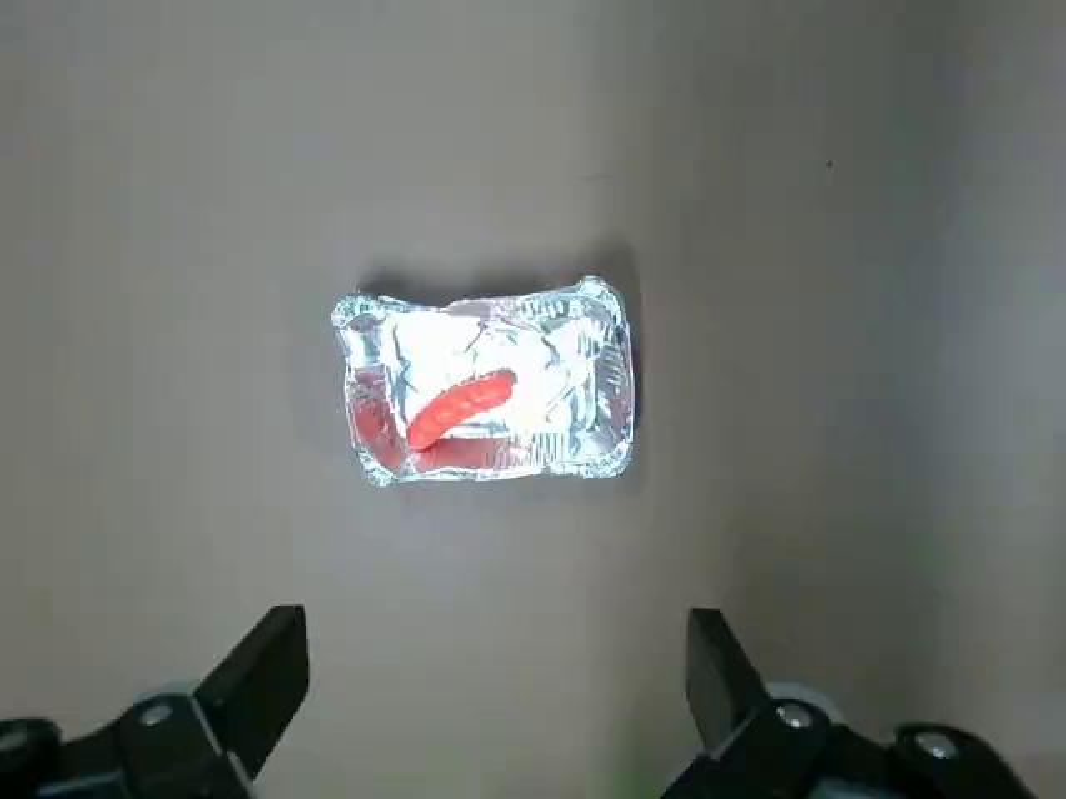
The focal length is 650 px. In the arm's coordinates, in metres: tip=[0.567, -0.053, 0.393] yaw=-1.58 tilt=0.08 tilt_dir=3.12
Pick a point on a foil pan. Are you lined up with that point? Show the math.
Foil pan: pixel (563, 423)
Going straight down, the gripper lands at: (533, 374)
Gap right in the image ≈ 0.024 m
Gap up in the image ≈ -0.041 m
Image right, in the arm's axes = (cos(yaw), sin(yaw)) = (cos(-1.58), sin(-1.58)) = (-0.009, -1.000)
Image up, in the arm's axes = (-sin(yaw), cos(yaw)) = (1.000, -0.009)
Move = gap right × image right + gap up × image up = 0.024 × (-0.009, -1.000) + (-0.041) × (1.000, -0.009) = (-0.041, -0.024) m
New position = tip + move = (0.567, -0.053) + (-0.041, -0.024) = (0.526, -0.077) m
Distance to move = √((-0.041)² + (-0.024)²) = 0.048 m
Lined up (within 0.02 m)? 0.048 ≥ 0.02, so no
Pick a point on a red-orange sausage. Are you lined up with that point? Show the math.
Red-orange sausage: pixel (463, 400)
Going straight down, the gripper lands at: (533, 374)
Gap right in the image ≈ -0.058 m
Gap up in the image ≈ -0.020 m
Image right, in the arm's axes = (cos(yaw), sin(yaw)) = (cos(-1.58), sin(-1.58)) = (-0.009, -1.000)
Image up, in the arm's axes = (-sin(yaw), cos(yaw)) = (1.000, -0.009)
Move = gap right × image right + gap up × image up = -0.058 × (-0.009, -1.000) + (-0.020) × (1.000, -0.009) = (-0.019, 0.058) m
New position = tip + move = (0.567, -0.053) + (-0.019, 0.058) = (0.548, 0.005) m
Distance to move = √((-0.019)² + 0.058²) = 0.061 m
Lined up (within 0.02 m)? 0.061 ≥ 0.02, so no
